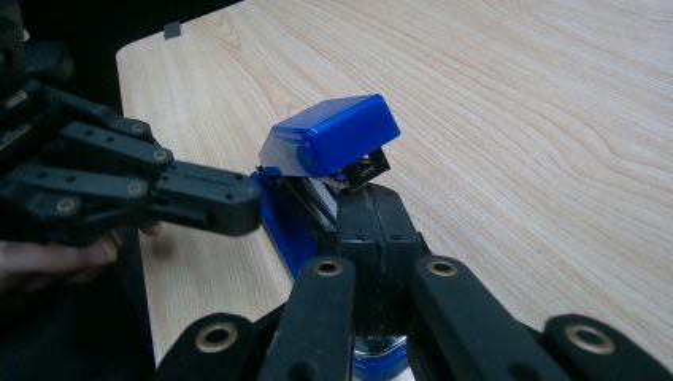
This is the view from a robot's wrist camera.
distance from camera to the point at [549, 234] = 160 mm
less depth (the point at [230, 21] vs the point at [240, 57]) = The point at [240, 57]
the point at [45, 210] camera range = 119 mm
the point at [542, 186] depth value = 179 mm
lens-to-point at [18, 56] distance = 130 mm
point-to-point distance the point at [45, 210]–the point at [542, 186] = 217 mm
